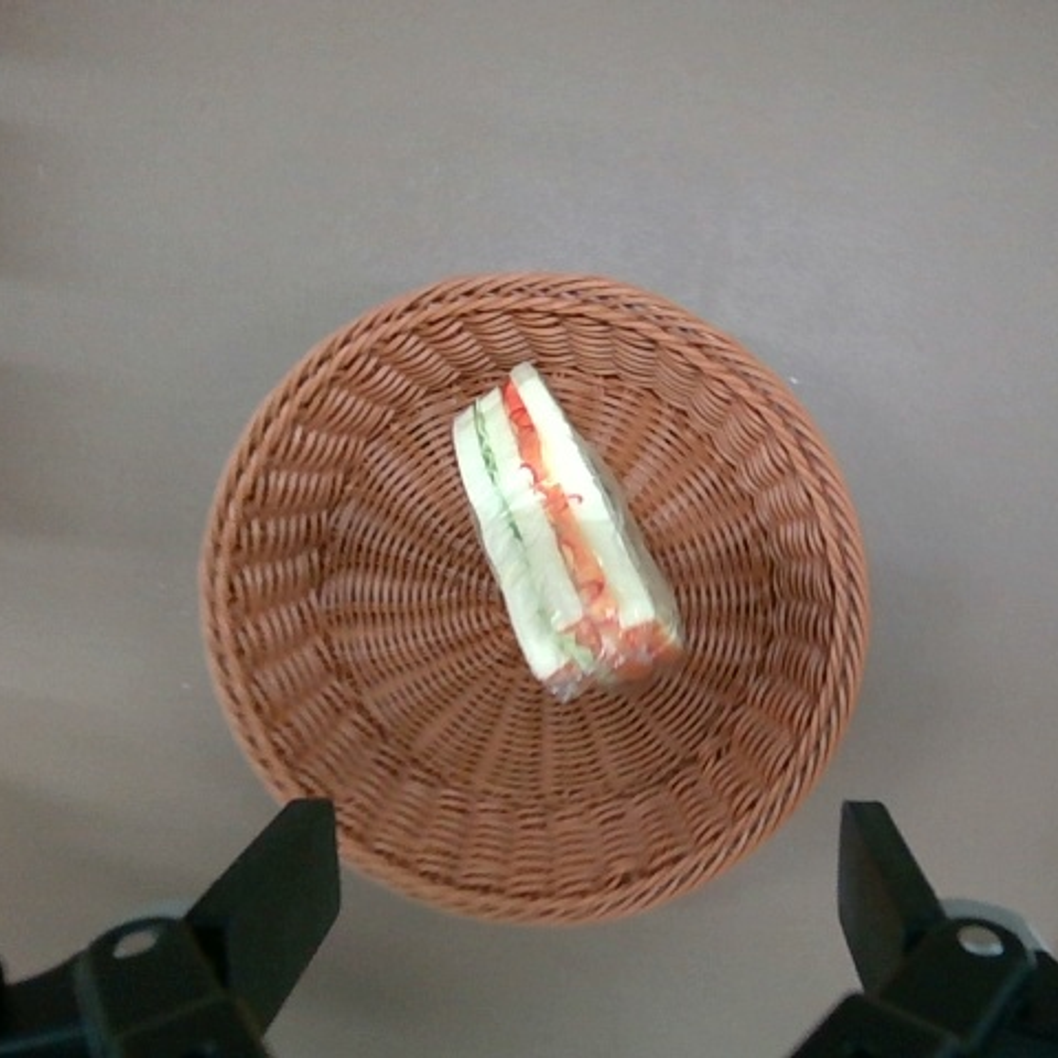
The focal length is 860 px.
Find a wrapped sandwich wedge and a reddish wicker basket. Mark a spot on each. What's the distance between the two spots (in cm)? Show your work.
Wrapped sandwich wedge: pixel (558, 532), depth ≈ 32.0 cm
Reddish wicker basket: pixel (347, 640), depth ≈ 42.0 cm
Offset across the image ≈ 12.7 cm
Depth offset = 42.0 - 32.0 = 10.0 cm
Straight-line distance = sqrt(offset across the image^2 + depth offset^2) = sqrt(12.7^2 + 10.0^2) = 16.2 cm
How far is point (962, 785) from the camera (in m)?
0.44
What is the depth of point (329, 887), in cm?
14.4
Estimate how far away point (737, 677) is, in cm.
42.0
